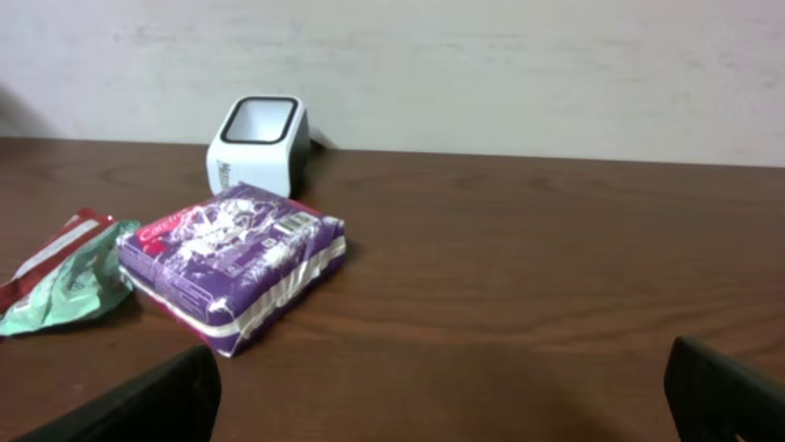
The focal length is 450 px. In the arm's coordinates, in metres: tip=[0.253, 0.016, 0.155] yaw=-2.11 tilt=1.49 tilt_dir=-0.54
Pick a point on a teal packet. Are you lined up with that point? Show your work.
Teal packet: pixel (80, 291)
Where the gripper would land if lowered straight down: below the image
Gap right in the image ≈ -0.243 m
Gap up in the image ≈ 0.172 m
Image right, in the arm's axes = (cos(yaw), sin(yaw)) = (cos(-2.11), sin(-2.11)) = (-0.513, -0.858)
Image up, in the arm's axes = (-sin(yaw), cos(yaw)) = (0.858, -0.513)
Move = gap right × image right + gap up × image up = -0.243 × (-0.513, -0.858) + 0.172 × (0.858, -0.513) = (0.272, 0.120) m
New position = tip + move = (0.253, 0.016) + (0.272, 0.120) = (0.525, 0.136) m
Length of the move = √(0.272² + 0.120²) = 0.297 m
Lined up (within 0.02 m)? 0.297 ≥ 0.02, so no
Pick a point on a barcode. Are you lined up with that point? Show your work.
Barcode: pixel (297, 221)
Where the gripper would land if lowered straight down: below the image
Gap right in the image ≈ -0.107 m
Gap up in the image ≈ 0.234 m
Image right, in the arm's axes = (cos(yaw), sin(yaw)) = (cos(-2.11), sin(-2.11)) = (-0.513, -0.858)
Image up, in the arm's axes = (-sin(yaw), cos(yaw)) = (0.858, -0.513)
Move = gap right × image right + gap up × image up = -0.107 × (-0.513, -0.858) + 0.234 × (0.858, -0.513) = (0.256, -0.028) m
New position = tip + move = (0.253, 0.016) + (0.256, -0.028) = (0.509, -0.012) m
Length of the move = √(0.256² + (-0.028)²) = 0.258 m
Lined up (within 0.02 m)? 0.258 ≥ 0.02, so no
